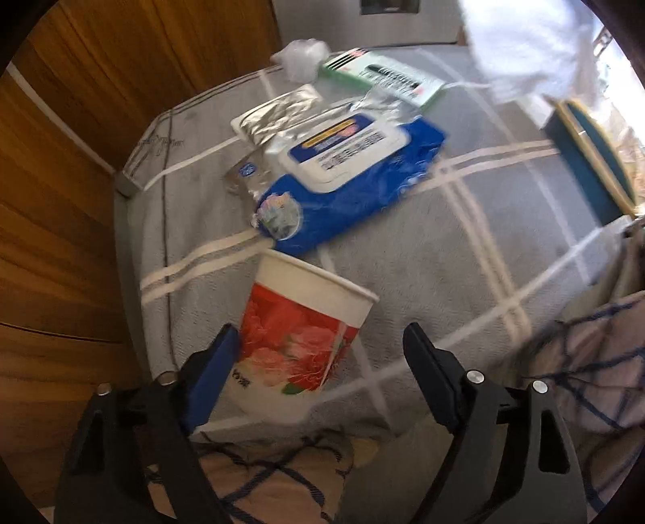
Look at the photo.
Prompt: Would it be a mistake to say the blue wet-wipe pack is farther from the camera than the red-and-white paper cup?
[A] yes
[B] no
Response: [B]

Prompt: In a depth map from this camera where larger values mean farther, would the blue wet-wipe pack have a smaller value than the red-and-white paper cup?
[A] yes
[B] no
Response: [B]

